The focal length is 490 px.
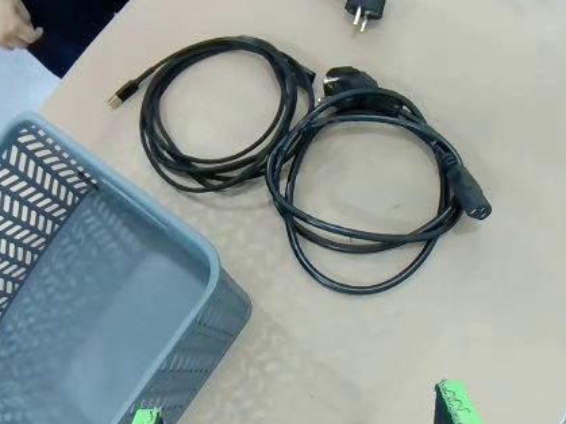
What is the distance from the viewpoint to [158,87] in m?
0.464

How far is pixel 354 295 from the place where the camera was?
37.6 centimetres

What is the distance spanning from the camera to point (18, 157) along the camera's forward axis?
357 millimetres

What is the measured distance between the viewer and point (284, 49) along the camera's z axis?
1.510 ft

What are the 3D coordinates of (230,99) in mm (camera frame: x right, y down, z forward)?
(-50, -107, 454)

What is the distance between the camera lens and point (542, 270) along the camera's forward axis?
13.94 inches

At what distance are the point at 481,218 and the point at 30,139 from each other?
1.173 feet

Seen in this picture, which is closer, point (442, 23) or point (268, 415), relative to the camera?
point (268, 415)

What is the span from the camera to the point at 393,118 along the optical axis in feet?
1.282

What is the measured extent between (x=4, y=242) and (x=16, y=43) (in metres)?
0.390

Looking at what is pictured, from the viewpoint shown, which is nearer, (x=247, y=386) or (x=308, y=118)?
(x=247, y=386)

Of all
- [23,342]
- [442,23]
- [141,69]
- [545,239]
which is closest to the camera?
[545,239]

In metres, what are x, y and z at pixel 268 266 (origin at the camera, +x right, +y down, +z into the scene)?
(-0.012, 0.044, 0.395)

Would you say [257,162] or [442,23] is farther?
[442,23]

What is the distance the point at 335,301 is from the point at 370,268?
3.9cm

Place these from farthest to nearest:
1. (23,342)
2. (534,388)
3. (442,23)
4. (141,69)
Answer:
(141,69), (442,23), (23,342), (534,388)

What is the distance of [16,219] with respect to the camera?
385mm

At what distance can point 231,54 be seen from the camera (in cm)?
47.2

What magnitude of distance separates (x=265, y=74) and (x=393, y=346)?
27.4 cm

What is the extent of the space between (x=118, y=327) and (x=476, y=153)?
343 millimetres

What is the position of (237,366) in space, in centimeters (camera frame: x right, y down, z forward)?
(-3.7, 12.2, 37.2)

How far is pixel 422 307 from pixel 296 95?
0.693ft

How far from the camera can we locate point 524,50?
0.419 m
